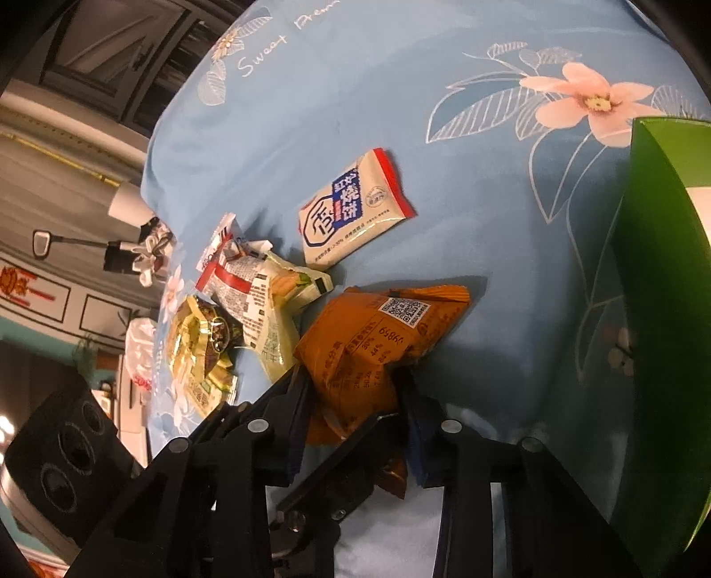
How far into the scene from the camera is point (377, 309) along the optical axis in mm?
114

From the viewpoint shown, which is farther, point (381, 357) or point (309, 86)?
point (309, 86)

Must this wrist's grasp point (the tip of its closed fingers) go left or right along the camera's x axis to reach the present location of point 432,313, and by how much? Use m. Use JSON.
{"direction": "right", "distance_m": 0.030}

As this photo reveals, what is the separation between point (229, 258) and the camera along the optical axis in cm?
21.3

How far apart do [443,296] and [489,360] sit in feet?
0.116

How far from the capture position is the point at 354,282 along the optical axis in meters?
0.170

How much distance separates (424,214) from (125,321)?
8.237ft

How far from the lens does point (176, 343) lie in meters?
0.281

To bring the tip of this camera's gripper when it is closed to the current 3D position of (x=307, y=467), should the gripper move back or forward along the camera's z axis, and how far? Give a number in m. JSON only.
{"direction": "forward", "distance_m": 0.021}

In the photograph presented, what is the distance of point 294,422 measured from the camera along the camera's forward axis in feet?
0.272

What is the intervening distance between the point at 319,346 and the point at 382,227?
0.084m

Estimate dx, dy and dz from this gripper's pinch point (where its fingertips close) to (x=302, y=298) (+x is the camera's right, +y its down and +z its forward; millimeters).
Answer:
(-33, -40, 41)

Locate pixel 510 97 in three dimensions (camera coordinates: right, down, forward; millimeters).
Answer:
(108, -142, 126)

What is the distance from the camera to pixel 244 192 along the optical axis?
335mm

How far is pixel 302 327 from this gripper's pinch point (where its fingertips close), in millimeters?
70

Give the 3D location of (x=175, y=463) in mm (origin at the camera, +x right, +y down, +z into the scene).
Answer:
(-51, 46, 57)

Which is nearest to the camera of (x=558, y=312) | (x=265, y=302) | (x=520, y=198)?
(x=558, y=312)

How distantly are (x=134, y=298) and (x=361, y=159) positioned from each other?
96.27 inches

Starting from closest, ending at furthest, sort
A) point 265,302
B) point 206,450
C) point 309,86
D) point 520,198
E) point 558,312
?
point 206,450, point 558,312, point 520,198, point 265,302, point 309,86

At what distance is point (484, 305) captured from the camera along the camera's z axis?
4.58 inches

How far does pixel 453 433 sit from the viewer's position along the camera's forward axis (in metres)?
0.073

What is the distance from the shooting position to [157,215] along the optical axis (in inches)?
19.13

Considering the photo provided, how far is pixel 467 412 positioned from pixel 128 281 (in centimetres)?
236.7

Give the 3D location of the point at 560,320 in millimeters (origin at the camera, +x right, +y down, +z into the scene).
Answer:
(87, 7, 92)

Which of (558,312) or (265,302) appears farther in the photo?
(265,302)

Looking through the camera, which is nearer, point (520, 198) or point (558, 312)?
point (558, 312)

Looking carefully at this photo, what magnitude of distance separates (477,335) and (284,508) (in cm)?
10.4
